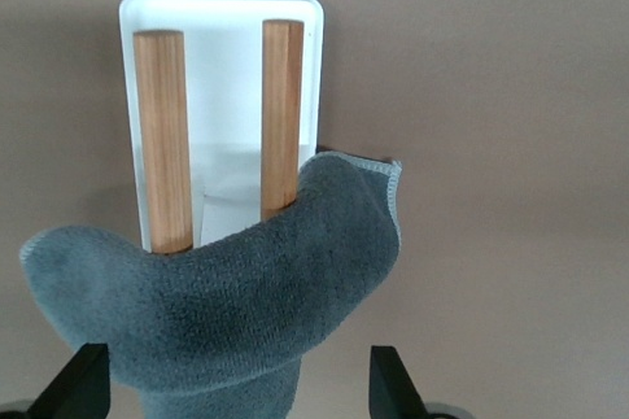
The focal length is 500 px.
The grey cloth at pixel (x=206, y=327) — how much sideways and how much up or down to line up (cm)?
Answer:
1.2 centimetres left, 0.7 centimetres up
Give the distance from the end effector fingertips to the white tray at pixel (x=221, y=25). Give it in cm.
Answer:
approximately 17.2 centimetres
